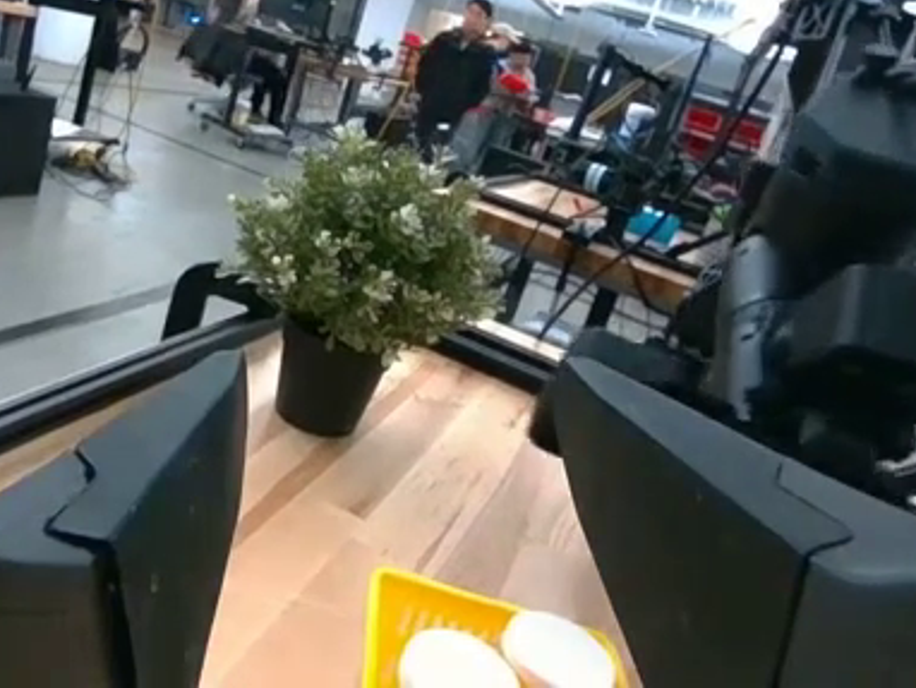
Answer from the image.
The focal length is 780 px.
Query: Tell me how wide the plant at (x=363, y=248) is. (Unit: centimeters)
Result: 15.2
Query: Need to know the nearer one: the basket or the plant at (x=363, y=248).
Result: basket
Query: Estimate how far the plant at (x=363, y=248) lies from the basket at (x=416, y=605) in the physical scene. (Unit: centimeters)
Result: 23.0
